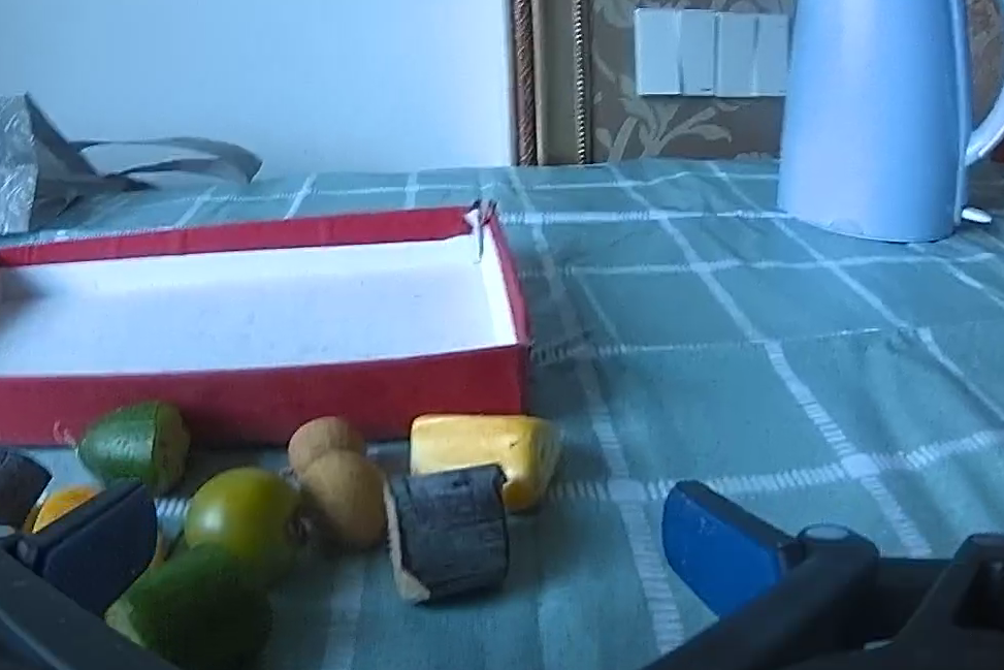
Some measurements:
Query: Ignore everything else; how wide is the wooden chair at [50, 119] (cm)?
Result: wooden chair not visible
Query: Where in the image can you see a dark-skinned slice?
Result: [450, 546]
